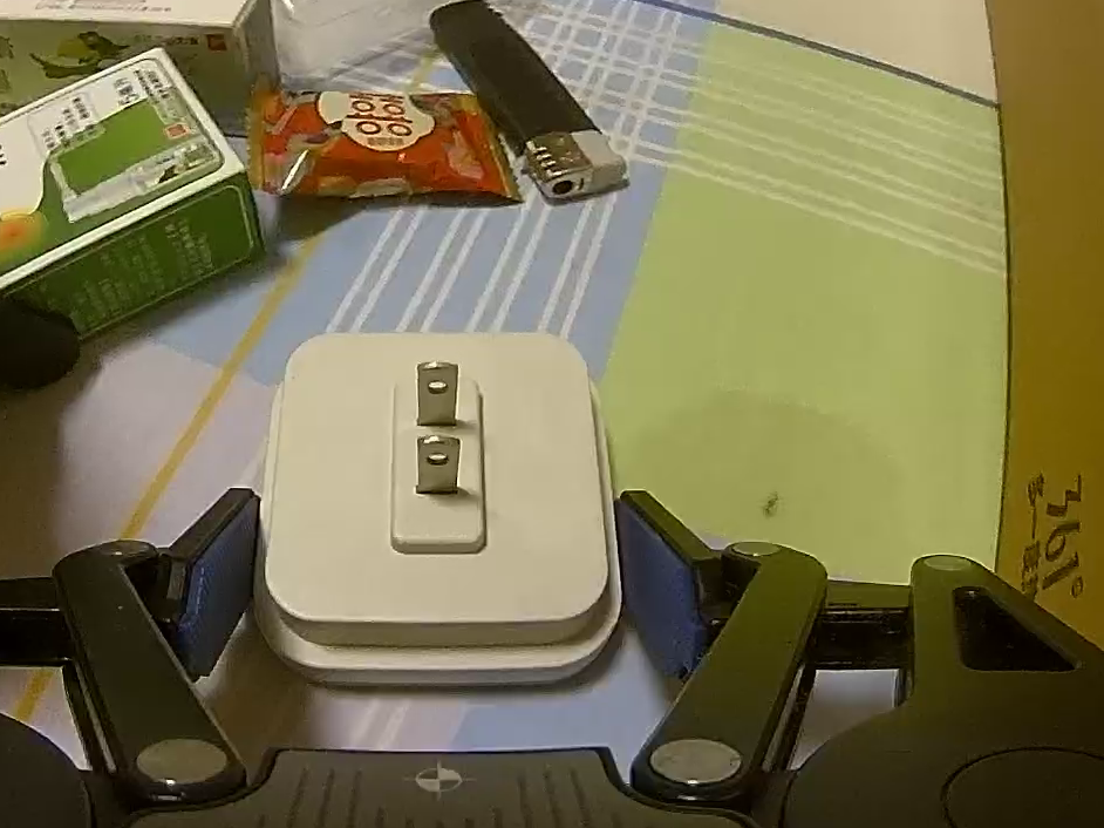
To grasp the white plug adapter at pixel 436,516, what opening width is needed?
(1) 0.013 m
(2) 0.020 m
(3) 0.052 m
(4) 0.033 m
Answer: 3
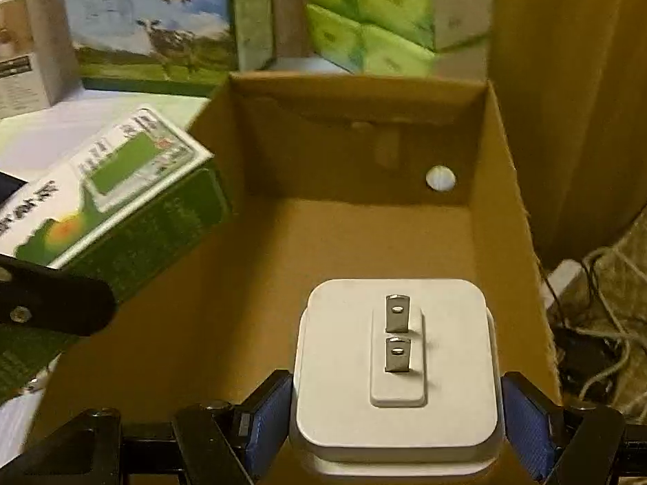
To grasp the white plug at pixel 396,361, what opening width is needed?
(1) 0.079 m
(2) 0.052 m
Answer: 2
